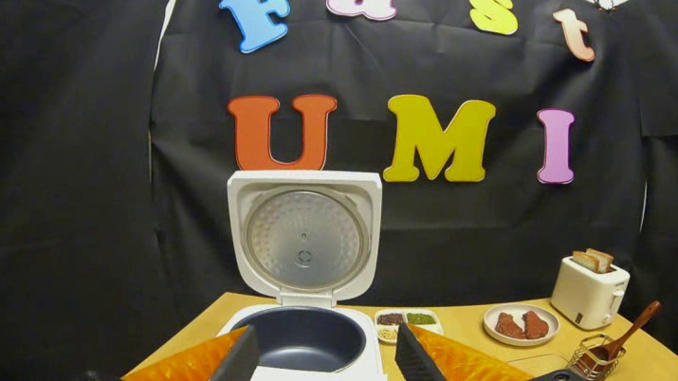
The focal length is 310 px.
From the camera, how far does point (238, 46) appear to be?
82.3cm

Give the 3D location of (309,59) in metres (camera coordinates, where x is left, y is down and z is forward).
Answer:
(0.087, -0.443, 0.819)

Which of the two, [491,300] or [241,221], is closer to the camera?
[241,221]

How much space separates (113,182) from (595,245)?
1564mm

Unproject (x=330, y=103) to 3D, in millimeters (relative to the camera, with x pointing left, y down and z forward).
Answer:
(24, -279, 826)

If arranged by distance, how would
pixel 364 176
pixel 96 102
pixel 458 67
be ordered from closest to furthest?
pixel 364 176 → pixel 96 102 → pixel 458 67

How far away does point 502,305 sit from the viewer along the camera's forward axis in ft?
2.06

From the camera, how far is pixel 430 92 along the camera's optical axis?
800mm

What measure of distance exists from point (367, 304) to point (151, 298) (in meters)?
0.71

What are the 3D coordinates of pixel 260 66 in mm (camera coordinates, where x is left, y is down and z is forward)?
(239, -429, 831)

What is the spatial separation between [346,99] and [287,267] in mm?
571

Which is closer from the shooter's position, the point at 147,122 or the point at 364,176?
the point at 364,176

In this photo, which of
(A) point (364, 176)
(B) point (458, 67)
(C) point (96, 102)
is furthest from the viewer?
(B) point (458, 67)

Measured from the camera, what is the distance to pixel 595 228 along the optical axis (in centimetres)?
76.4

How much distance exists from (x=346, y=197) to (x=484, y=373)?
345 mm

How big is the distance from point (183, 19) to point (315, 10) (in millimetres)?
463

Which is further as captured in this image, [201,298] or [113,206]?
[201,298]

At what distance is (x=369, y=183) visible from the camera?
0.41 meters

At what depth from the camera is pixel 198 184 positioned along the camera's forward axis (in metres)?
0.84

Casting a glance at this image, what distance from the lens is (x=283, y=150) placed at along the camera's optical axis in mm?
850

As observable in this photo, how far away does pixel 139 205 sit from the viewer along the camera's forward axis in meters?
0.78

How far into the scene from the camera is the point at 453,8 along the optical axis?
0.75 metres

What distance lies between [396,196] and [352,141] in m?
0.22
